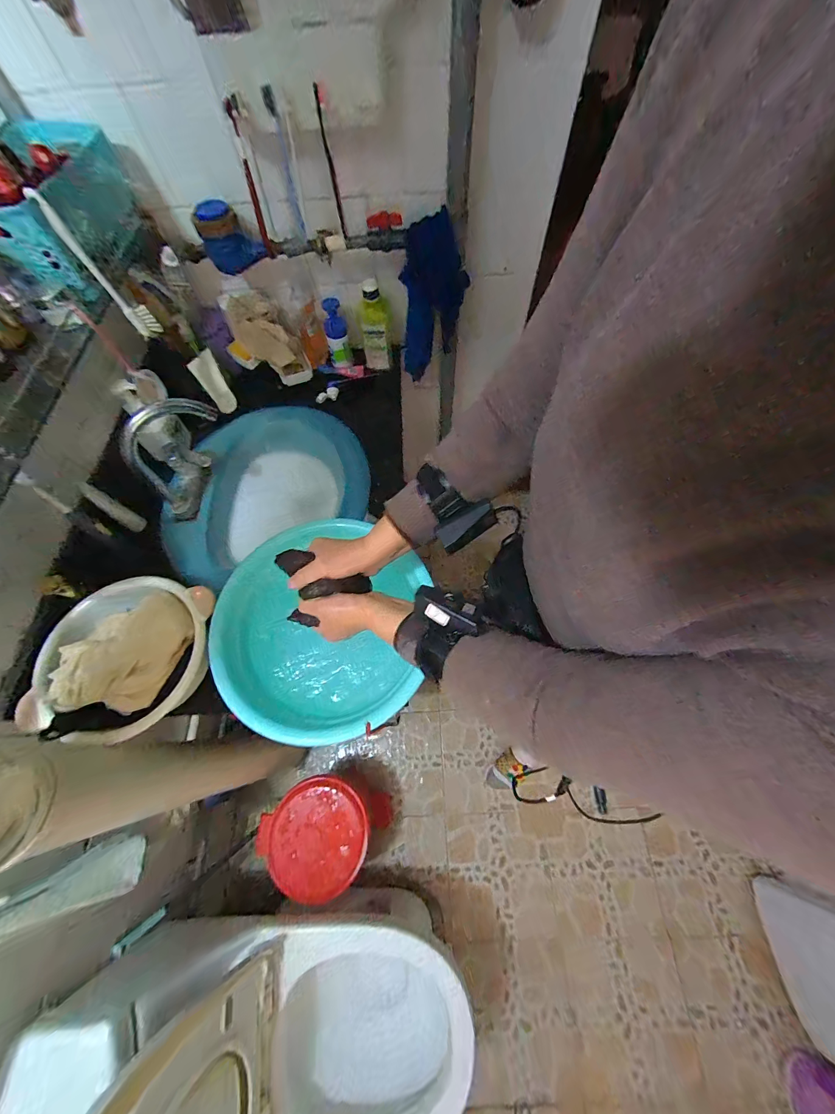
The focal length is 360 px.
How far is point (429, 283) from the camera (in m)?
0.817
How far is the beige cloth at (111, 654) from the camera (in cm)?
53.4
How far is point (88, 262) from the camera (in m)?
0.546
